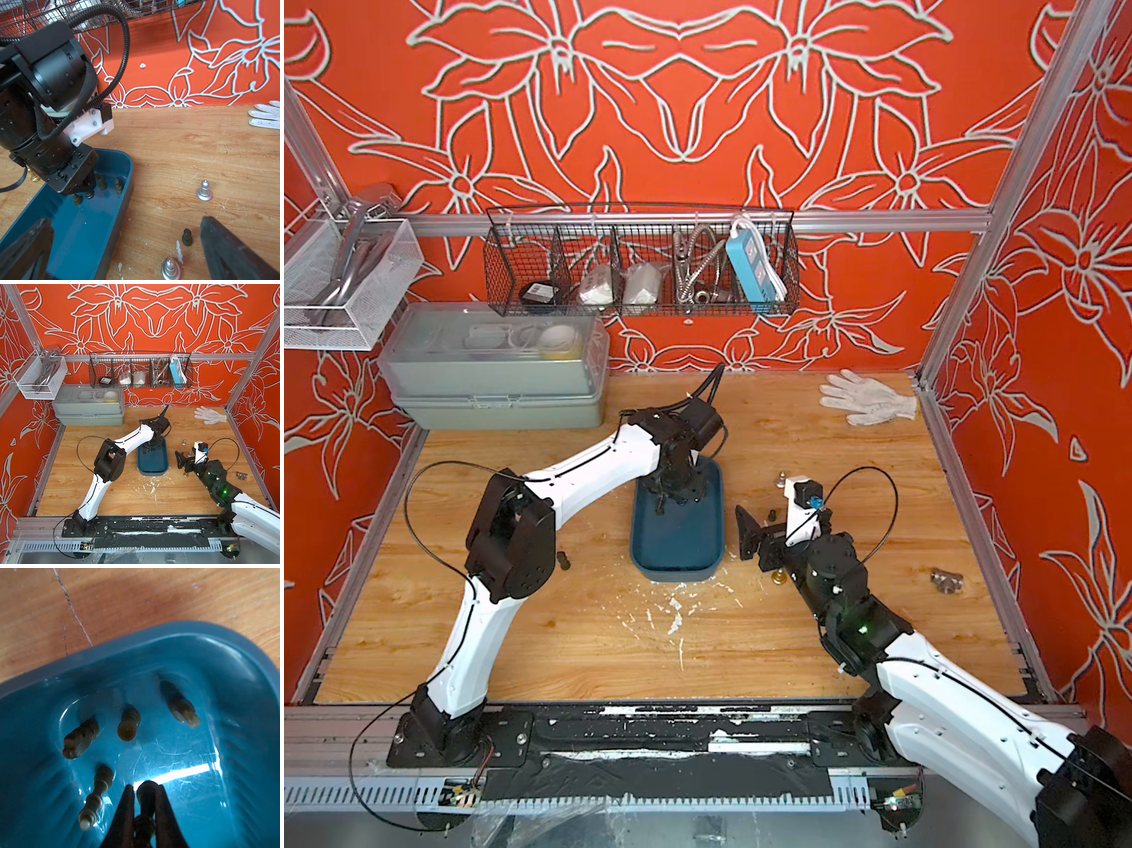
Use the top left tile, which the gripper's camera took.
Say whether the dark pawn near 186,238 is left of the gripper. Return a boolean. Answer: false
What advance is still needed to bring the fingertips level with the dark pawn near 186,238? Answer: ~8.2 cm
